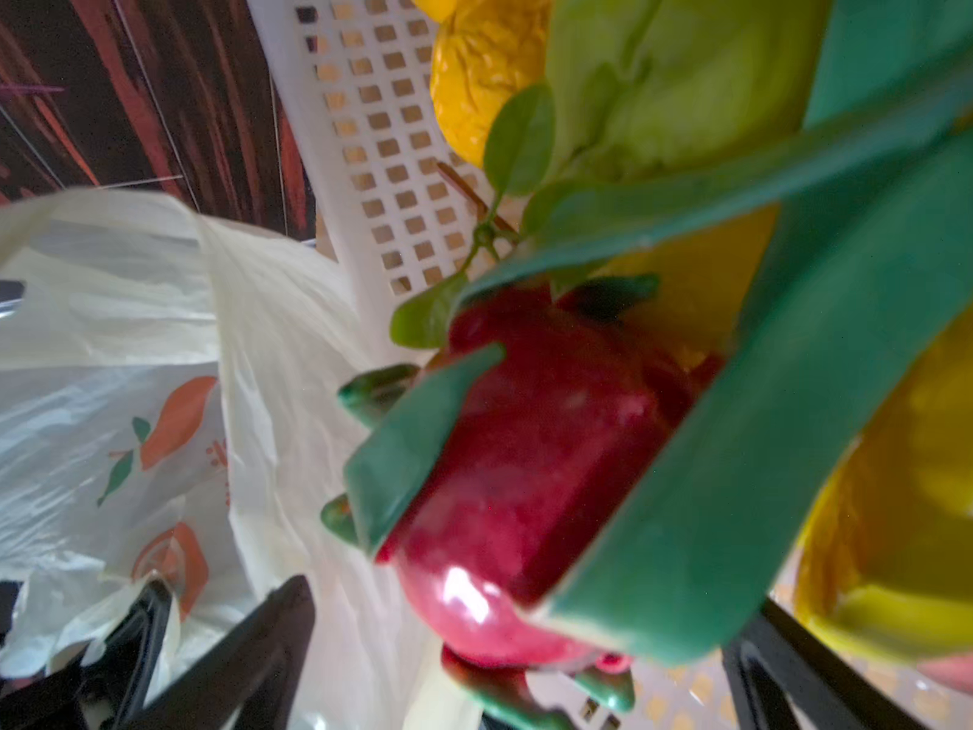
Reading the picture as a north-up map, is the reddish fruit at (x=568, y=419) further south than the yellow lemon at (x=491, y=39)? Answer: yes
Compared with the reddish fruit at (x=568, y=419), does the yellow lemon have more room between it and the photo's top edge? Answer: no
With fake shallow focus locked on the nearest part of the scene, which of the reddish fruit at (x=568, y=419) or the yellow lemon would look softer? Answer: the yellow lemon
